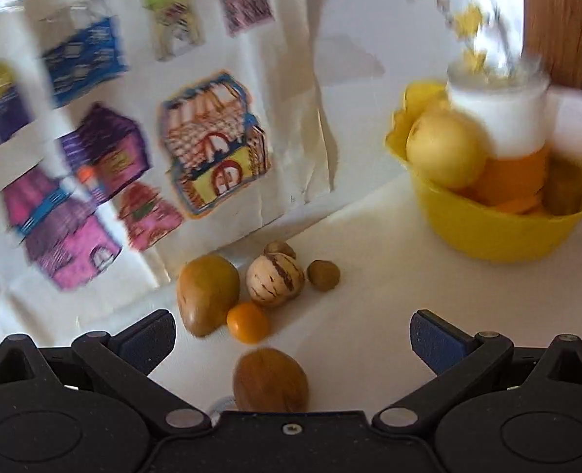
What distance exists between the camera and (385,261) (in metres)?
0.324

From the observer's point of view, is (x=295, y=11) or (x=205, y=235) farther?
(x=205, y=235)

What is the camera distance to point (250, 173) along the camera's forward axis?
29.5cm

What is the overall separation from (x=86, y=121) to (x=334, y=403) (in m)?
0.263

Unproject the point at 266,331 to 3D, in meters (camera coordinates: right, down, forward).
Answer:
(-0.020, 0.077, 0.290)

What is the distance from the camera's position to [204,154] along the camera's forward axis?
26.3 centimetres

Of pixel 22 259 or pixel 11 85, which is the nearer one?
pixel 11 85

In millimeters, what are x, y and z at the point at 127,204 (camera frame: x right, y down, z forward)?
(-122, -23, 252)

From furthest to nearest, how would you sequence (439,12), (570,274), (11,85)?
(439,12), (570,274), (11,85)

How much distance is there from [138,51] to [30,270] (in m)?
0.189

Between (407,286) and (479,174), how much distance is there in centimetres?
11.7

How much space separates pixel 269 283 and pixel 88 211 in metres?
0.150

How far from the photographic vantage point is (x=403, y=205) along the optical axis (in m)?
0.363

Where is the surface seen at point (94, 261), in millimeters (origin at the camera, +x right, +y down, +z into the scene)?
(-158, 21, 263)

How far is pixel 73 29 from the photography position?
16.5cm

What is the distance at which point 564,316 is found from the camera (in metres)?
0.238

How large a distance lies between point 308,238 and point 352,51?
0.184m

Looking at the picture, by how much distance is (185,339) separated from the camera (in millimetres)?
311

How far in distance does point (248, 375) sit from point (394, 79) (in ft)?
0.937

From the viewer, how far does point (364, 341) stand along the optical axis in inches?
10.97

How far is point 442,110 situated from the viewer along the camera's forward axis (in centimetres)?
22.7

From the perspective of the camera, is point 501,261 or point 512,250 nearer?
point 512,250

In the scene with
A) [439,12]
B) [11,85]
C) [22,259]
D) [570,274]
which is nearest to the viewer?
[11,85]
